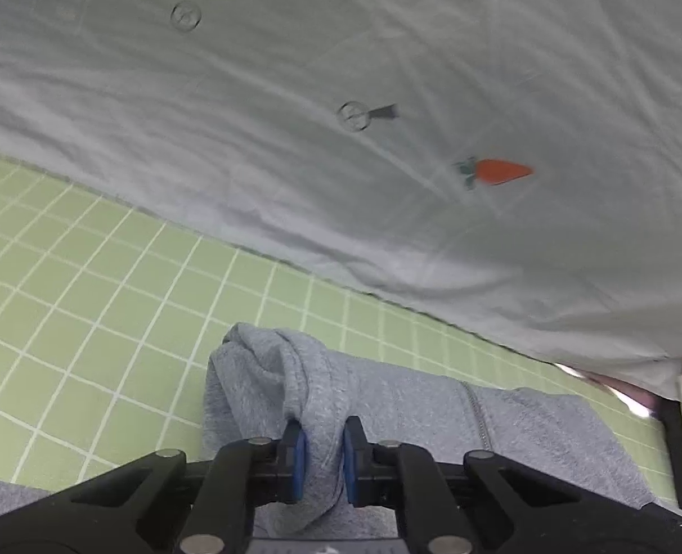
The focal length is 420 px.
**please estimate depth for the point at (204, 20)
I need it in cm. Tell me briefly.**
The point at (204, 20) is at a depth of 33.0 cm.

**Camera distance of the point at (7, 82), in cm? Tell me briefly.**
From where the picture was taken, the point at (7, 82) is about 34.4 cm away.

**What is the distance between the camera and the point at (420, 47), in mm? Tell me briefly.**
The point at (420, 47) appears at a camera distance of 322 mm.

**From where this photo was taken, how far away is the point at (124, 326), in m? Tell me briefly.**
The point at (124, 326) sits 0.278 m from the camera.

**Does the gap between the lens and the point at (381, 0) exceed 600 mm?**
No

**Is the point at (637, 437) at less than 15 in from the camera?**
No

